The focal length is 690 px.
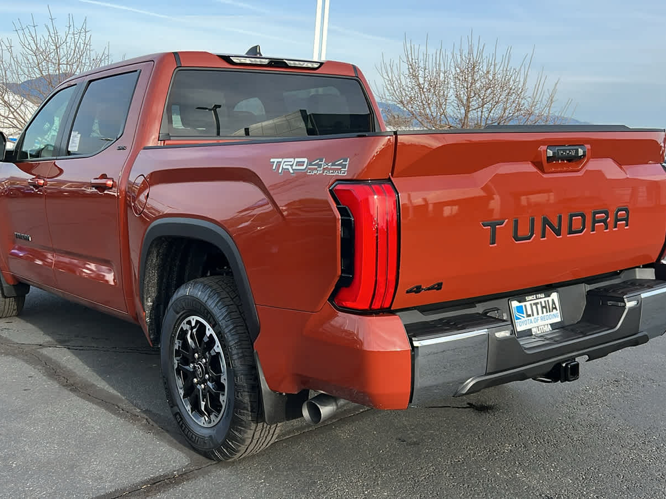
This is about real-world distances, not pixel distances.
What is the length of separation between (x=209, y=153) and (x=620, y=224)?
6.23 ft

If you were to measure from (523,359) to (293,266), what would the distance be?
3.25ft

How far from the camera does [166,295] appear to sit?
12.2 ft

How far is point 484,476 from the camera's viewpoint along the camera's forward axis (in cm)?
316

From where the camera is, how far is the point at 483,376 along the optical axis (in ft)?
8.75

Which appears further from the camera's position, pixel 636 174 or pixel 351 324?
pixel 636 174

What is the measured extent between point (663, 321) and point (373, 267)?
1.79 metres

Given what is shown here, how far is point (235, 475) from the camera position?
10.3ft

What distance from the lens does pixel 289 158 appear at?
2.67 m

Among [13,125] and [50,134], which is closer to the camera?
[50,134]

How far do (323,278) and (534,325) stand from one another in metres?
1.04

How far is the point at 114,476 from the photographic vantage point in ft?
10.3

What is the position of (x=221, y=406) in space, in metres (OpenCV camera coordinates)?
(-0.53, 0.74, 3.25)

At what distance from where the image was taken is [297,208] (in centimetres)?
262

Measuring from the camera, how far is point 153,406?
4.00 metres

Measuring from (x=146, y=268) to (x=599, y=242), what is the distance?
2.23m

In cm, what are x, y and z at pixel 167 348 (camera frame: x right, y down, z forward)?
(-84, 50, 350)

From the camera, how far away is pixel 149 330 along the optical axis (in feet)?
12.3

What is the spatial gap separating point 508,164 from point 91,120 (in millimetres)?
2838

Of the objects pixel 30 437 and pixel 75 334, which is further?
pixel 75 334

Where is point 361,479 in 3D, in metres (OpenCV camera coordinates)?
(0.12, 1.03, 3.11)

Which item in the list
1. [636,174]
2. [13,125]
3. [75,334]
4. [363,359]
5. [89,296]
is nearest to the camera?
[363,359]

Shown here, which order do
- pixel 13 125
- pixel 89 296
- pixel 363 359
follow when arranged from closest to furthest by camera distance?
1. pixel 363 359
2. pixel 89 296
3. pixel 13 125
